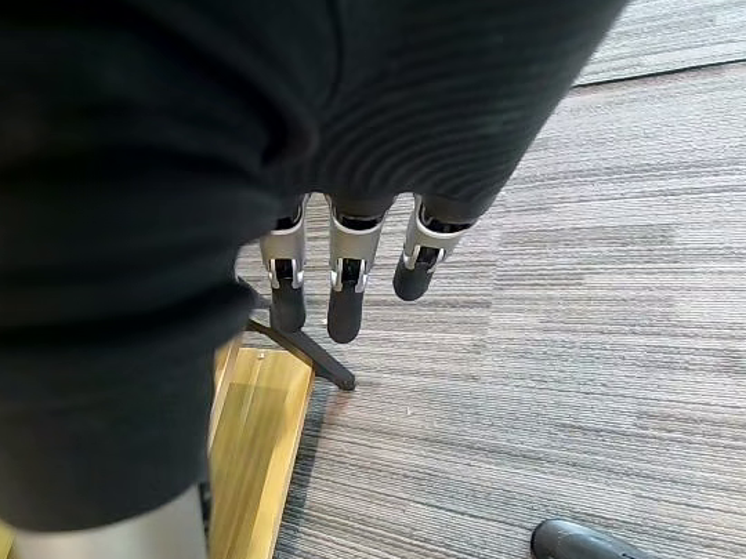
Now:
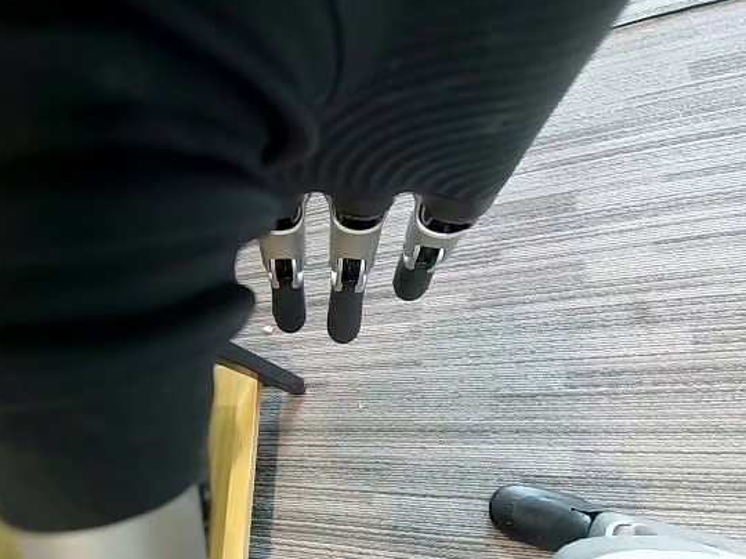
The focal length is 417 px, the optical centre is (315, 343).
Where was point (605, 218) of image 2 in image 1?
[705, 257]
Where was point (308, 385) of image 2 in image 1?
[359, 383]
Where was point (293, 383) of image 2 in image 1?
[345, 378]
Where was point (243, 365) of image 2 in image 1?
[305, 351]
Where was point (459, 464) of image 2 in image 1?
[505, 488]
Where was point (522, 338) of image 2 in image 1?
[594, 369]
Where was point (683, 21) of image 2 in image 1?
out of view
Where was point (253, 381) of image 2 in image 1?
[308, 370]
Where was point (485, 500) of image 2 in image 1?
[528, 530]
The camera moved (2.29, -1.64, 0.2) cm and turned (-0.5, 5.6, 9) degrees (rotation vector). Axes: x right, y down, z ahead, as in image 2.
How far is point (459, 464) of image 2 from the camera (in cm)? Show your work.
Same point in image 1: (505, 488)
Lens distortion: small
Without the rotation = (505, 488) rotated by (0.5, -5.6, -9) degrees = (476, 451)
Disparity in x = 476 - 459 = 17 px
Pixels from centre = 476 - 315 = 161 px
Depth = (focal length * move right - pixels from centre * move ahead) / disparity = (417 * 2.29 - 161 * 0.2) / 17 = (954.93 - 32.2) / 17 = 922.73 / 17 = 54.3 cm
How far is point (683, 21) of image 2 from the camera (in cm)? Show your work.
Same point in image 1: out of view, so can't triangulate
Depth by eye ≈ 58.3 cm
